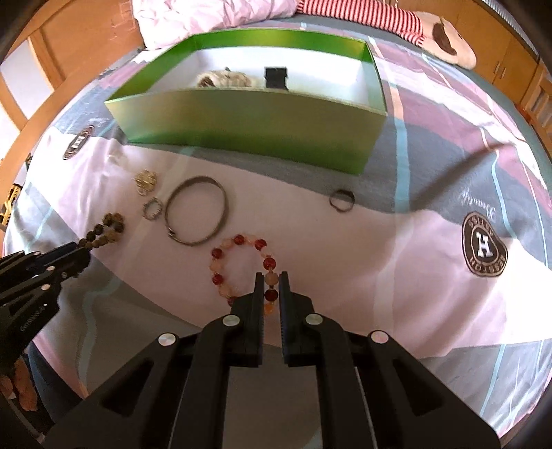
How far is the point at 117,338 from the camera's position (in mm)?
122

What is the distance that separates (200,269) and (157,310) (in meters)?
0.049

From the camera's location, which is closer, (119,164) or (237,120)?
(237,120)

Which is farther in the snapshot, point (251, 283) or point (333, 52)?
point (333, 52)

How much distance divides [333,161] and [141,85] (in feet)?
0.830

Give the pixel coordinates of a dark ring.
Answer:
(341, 200)

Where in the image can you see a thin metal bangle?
[196, 214]

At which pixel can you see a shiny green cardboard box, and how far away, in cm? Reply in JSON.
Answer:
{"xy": [255, 128], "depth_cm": 15.9}

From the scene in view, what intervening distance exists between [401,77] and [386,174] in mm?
292

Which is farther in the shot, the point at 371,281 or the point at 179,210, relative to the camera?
the point at 179,210

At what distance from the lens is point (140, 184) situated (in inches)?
6.89

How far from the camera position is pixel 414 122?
0.710 feet

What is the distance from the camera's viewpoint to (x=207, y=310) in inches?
5.34

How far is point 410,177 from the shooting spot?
0.178 meters

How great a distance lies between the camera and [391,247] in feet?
0.489

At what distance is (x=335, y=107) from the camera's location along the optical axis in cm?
12.2

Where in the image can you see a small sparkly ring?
(152, 208)

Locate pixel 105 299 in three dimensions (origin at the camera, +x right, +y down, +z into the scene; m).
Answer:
(-0.148, 0.066, 0.135)

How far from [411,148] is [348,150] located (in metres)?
0.111

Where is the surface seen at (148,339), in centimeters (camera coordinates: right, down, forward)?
(-9.5, 8.7, 12.4)

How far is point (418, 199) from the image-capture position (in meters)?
0.167
